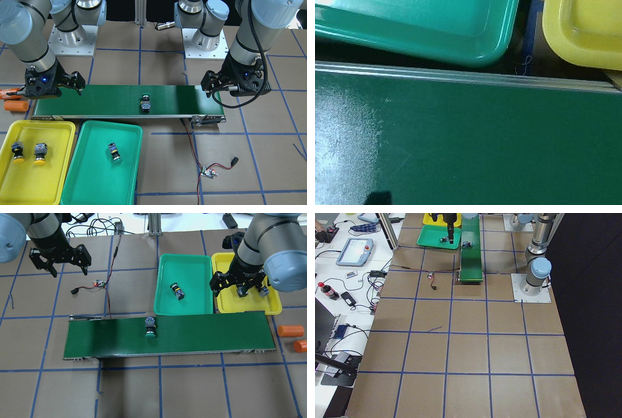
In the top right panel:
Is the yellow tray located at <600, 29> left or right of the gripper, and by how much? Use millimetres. 83 millimetres to the right
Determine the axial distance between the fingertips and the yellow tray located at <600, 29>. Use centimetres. approx. 19.3 centimetres
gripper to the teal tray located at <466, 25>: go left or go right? left
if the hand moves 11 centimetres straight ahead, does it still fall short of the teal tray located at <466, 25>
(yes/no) yes
